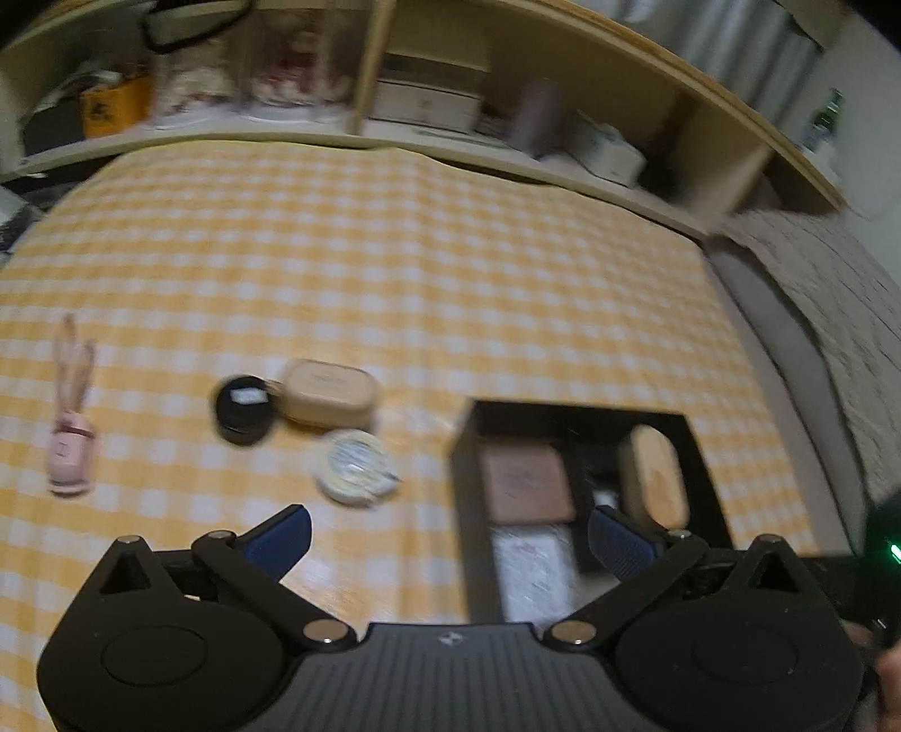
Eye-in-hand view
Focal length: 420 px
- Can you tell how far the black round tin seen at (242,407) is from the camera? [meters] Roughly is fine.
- It's 0.27 meters away.
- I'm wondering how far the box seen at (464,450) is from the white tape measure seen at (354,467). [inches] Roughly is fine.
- ~3 inches
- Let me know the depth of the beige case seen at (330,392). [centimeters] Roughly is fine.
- I'd say 28 centimeters.
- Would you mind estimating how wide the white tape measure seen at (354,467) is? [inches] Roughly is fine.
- Around 2 inches, I'd say.
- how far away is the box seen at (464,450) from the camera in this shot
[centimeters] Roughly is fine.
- That's 27 centimeters.
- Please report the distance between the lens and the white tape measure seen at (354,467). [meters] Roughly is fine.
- That's 0.27 meters.
